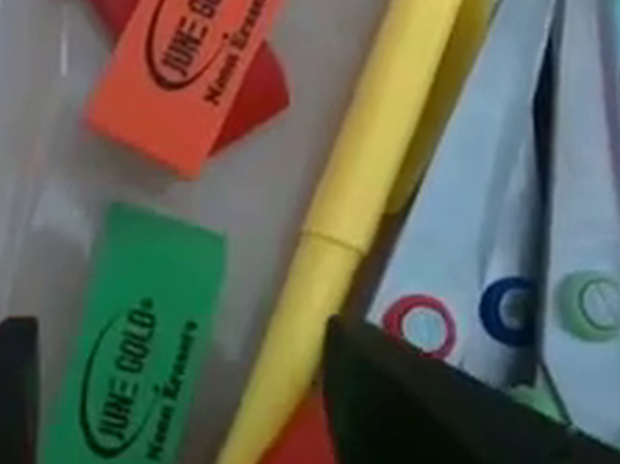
distance the surface at column 262, row 451 to the surface at column 126, row 301: 3.0 cm.
distance from the surface at column 37, row 123 to the surface at column 585, row 81: 9.2 cm.
depth to the surface at column 126, row 301: 13.7 cm.
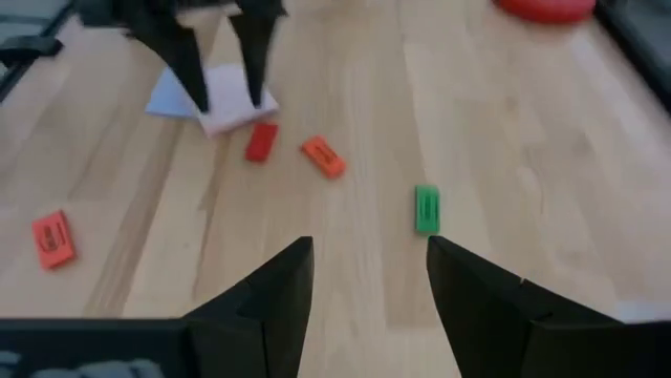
distance the surface at column 353, row 143 to the surface at column 627, row 139: 30.1 cm.
distance from the surface at column 114, row 15 to the surface at column 211, row 171: 13.5 cm.
depth to the surface at column 627, row 139: 36.5 cm.
